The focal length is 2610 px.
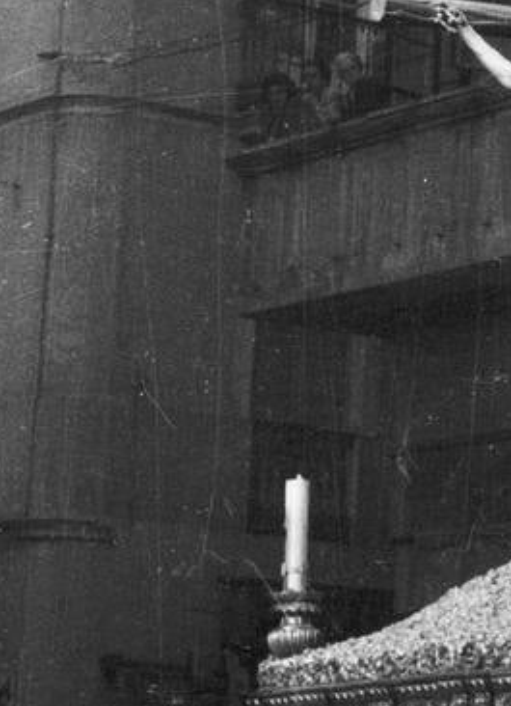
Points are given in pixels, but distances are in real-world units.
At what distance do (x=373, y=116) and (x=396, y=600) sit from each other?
4.46 m

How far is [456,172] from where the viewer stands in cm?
2024

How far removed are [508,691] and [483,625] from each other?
0.35 metres

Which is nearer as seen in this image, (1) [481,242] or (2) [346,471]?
(1) [481,242]

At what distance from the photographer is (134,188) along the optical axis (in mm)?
23191

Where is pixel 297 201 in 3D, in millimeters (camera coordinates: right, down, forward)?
(364, -1298, 22402)

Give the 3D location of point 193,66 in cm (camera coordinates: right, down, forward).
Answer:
(-55, -257, 2356)

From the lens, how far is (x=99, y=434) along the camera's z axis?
22.9 meters

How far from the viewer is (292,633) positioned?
1104 cm

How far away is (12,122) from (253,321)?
2.85 m

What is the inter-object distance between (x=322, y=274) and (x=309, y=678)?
36.6 ft

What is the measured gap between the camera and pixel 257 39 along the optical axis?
2365cm

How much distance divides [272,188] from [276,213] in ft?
0.84

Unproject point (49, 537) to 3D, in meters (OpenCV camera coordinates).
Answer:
(-1.79, 1.60, 22.72)

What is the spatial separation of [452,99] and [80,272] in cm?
428

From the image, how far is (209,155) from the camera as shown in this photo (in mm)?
23504

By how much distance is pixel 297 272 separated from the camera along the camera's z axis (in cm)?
2217

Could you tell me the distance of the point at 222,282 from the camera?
2329 cm

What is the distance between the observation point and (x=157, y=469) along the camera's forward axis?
23088mm
